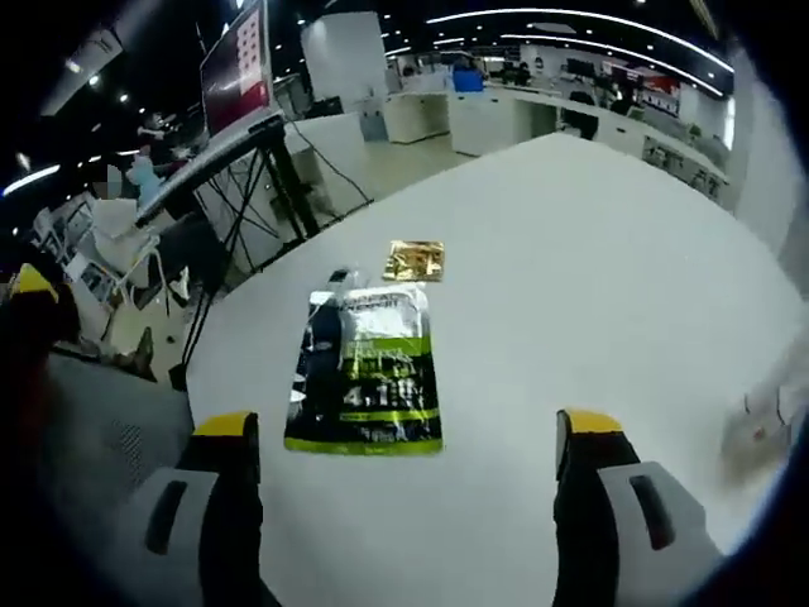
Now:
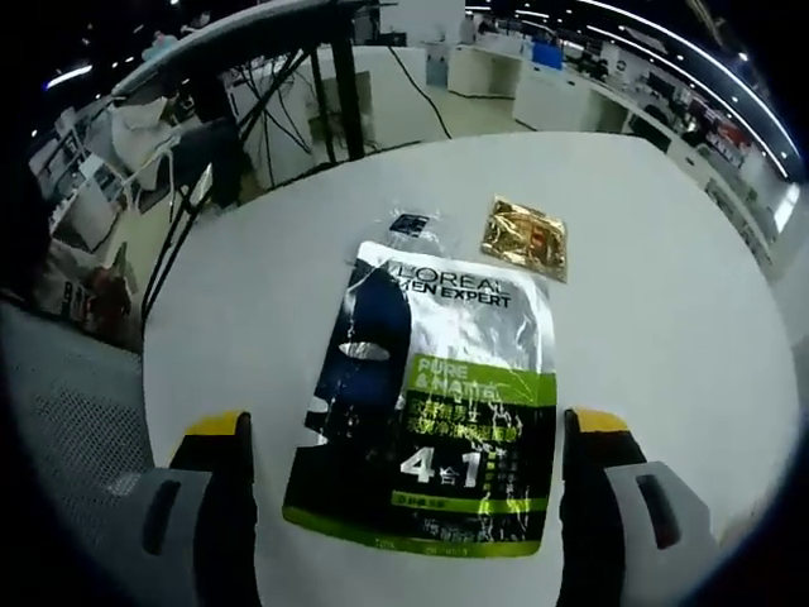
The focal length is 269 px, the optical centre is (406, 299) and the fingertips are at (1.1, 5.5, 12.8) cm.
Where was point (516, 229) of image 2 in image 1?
[406, 259]
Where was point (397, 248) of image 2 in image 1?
[332, 291]
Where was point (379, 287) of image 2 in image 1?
[324, 314]
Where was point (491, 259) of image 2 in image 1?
[388, 282]
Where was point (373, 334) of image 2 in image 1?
[323, 336]
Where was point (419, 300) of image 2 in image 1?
[345, 315]
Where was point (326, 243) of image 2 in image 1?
[294, 299]
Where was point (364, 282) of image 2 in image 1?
[315, 313]
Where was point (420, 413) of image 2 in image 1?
[351, 369]
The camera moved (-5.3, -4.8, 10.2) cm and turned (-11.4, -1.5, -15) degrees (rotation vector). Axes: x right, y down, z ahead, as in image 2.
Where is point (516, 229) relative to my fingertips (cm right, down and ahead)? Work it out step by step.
Match in image 1: (406, 259)
Lens distortion: too large to triangulate
Estimated depth ≈ 17.8 cm
Right of the camera ≈ 7.9 cm
Down from the camera ≈ -5.0 cm
Offset = (right, down, depth) - fingertips = (7.9, -5.0, 17.8) - (1.1, 5.5, 12.8) = (6.8, -10.5, 5.0) cm
Is that point where the fingertips would close? no
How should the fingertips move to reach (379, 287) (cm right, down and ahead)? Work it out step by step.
Match in image 1: (324, 314)
Lens distortion: small
With the camera's turn undone = (324, 314) rotated by (11.4, 1.5, 15) degrees = (336, 240)
Shift in y = 240 - 287 = -47 px
Pixels from centre = 240 - 299 = -59 px
Depth = (focal length * move down - pixels from centre * move ahead) / shift = (269 * (-4.8) - (-59) * 10.2) / (-47) = (-1291.2 - (-601.8)) / (-47) = -689.4 / (-47) = 14.7 cm
Right of the camera = (x - centre x) * depth / focal length = (379 - 406) * 14.7 / 269 = -1.5 cm
Down from the camera = (y - centre y) * depth / focal length = (287 - 299) * 14.7 / 269 = -0.7 cm
Offset = (right, down, depth) - fingertips = (-1.5, -0.7, 14.7) - (1.1, 5.5, 12.8) = (-2.6, -6.2, 1.9) cm
Is that point where the fingertips would close? no
